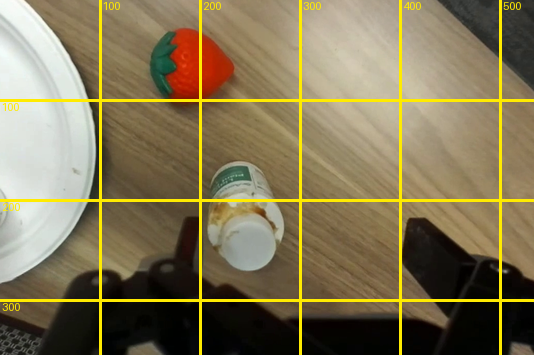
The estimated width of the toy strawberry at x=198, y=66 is 4 cm.
